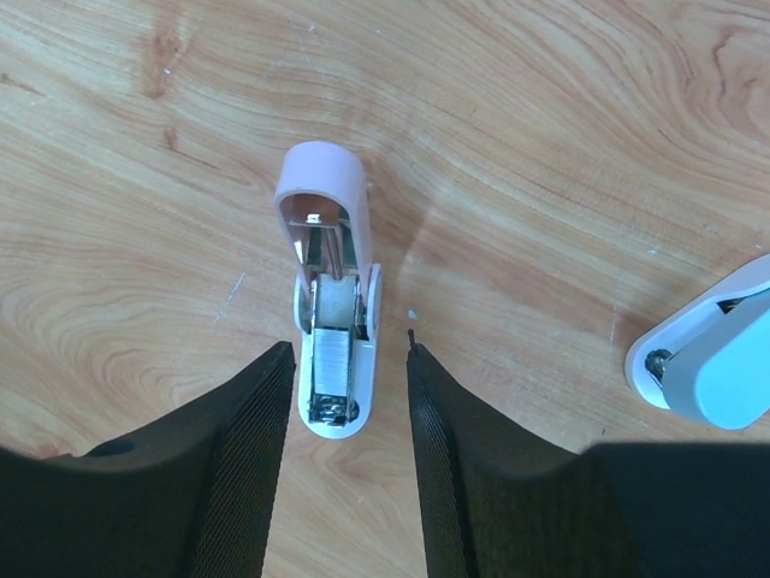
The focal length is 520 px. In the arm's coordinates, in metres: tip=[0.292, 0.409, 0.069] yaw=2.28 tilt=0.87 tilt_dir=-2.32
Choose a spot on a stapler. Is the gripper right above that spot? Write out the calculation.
Stapler: pixel (729, 354)
Where the gripper would land: (364, 342)
Gap right in the picture: about 0.107 m
Gap up in the picture: about 0.000 m
Picture right, in the arm's axes = (cos(yaw), sin(yaw)) = (cos(2.28), sin(2.28)) = (-0.651, 0.759)
Picture up, in the arm's axes = (-sin(yaw), cos(yaw)) = (-0.759, -0.651)
Move = gap right * picture right + gap up * picture up = 0.107 * (-0.651, 0.759) + 0.000 * (-0.759, -0.651) = (-0.070, 0.081) m
Goal = tip + move = (0.292, 0.409) + (-0.070, 0.081) = (0.222, 0.490) m
Distance to move = sqrt((-0.070)^2 + 0.081^2) = 0.107 m
Lined up (within 0.02 m)? 0.107 >= 0.02, so no
